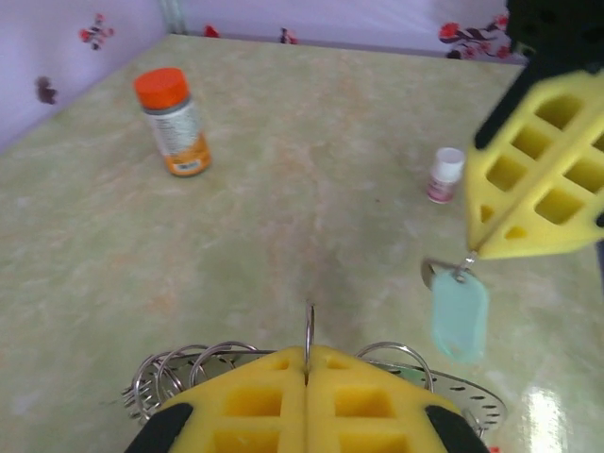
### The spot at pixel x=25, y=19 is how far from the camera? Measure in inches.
20 inches

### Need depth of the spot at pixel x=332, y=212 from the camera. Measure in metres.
0.38 metres

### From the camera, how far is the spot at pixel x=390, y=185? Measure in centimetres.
40 centimetres

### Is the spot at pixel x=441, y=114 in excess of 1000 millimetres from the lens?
No

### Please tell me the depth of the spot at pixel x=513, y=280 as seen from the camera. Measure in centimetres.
31 centimetres

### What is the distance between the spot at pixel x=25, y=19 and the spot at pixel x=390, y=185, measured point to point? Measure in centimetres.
56 centimetres

